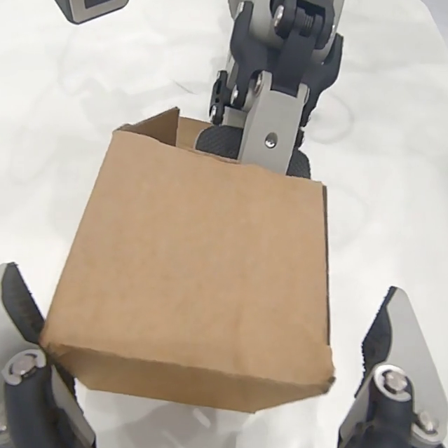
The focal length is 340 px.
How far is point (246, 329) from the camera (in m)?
0.095
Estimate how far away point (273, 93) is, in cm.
13.2
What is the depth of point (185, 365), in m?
0.087
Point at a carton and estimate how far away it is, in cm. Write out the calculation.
Location: (207, 248)
Opposite edges: (73, 244), (327, 283)
Apparent size = sqrt((327 - 73)^2 + (283 - 244)^2) = 257 px
Real size: about 7.9 cm
Depth = focal length * real size / apparent size = 340 * 7.9 / 257 = 10.5 cm
